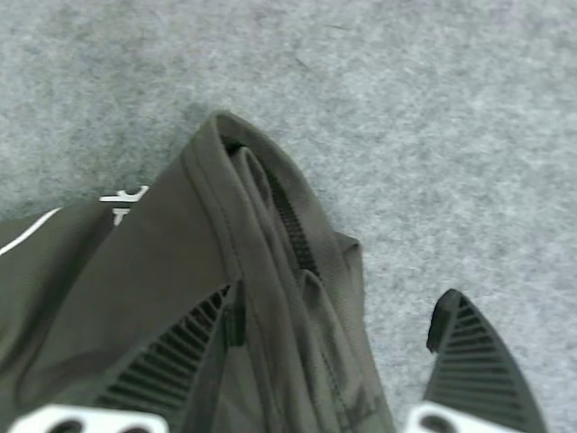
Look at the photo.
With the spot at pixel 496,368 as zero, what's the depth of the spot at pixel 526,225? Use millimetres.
88
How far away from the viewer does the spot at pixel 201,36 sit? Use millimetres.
230
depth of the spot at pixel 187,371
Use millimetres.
90
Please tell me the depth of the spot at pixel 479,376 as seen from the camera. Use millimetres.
84
